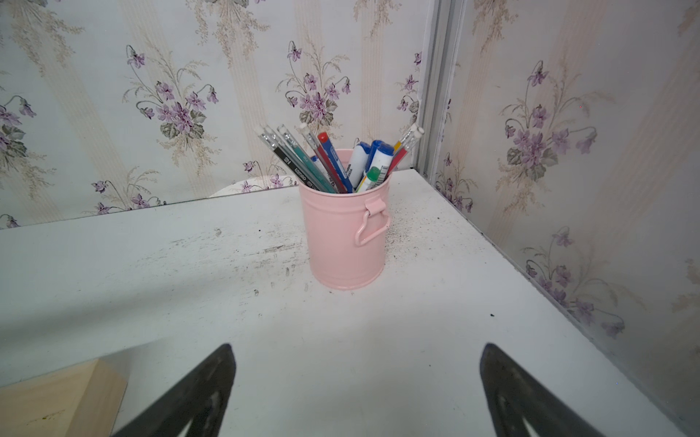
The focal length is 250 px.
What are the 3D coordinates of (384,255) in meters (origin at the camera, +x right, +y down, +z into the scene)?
(0.041, 0.045, 0.310)

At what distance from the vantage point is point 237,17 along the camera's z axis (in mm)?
352

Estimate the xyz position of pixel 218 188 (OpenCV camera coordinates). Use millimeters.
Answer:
(-252, -50, 461)

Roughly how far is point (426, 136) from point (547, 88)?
22.9 cm

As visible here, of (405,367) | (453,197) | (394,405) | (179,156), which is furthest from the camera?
(453,197)

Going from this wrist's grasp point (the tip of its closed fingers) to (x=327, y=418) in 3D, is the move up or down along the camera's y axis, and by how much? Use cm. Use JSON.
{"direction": "down", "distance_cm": 8.9}

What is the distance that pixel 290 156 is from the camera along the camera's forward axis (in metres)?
0.205

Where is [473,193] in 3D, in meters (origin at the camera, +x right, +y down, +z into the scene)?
(0.215, -0.038, 0.438)

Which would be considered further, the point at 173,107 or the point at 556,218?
the point at 173,107

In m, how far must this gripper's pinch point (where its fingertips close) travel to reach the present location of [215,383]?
0.049

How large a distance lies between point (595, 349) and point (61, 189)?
0.719 m

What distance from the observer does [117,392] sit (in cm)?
18.7

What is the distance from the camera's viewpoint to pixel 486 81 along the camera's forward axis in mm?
373

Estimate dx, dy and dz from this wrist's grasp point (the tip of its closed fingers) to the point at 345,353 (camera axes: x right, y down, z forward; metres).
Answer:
(-0.006, 0.062, 0.123)

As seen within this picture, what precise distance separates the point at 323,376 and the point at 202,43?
434mm

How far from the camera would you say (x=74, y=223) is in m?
0.372

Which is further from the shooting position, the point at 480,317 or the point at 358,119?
the point at 358,119

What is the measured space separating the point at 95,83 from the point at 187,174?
0.155 m

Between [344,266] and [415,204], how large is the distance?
0.195 metres

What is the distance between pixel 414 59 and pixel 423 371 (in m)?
0.459

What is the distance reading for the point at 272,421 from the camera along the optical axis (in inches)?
7.08

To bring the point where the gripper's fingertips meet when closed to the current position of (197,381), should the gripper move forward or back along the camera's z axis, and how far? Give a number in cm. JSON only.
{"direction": "back", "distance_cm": 2.1}

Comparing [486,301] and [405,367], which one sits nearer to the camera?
[405,367]

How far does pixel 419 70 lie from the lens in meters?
0.457

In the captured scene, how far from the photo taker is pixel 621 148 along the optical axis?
0.775ft

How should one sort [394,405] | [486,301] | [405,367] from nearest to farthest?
[394,405] < [405,367] < [486,301]

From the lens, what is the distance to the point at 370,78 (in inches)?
17.36
